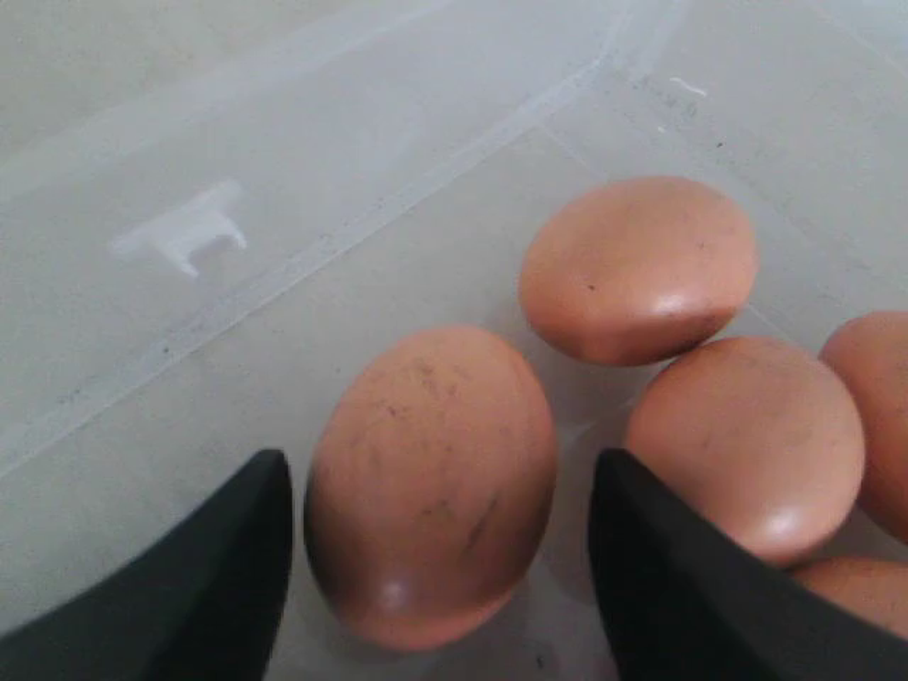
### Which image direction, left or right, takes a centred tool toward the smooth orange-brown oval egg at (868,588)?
right

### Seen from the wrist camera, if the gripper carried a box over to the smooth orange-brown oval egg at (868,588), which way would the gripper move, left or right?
right

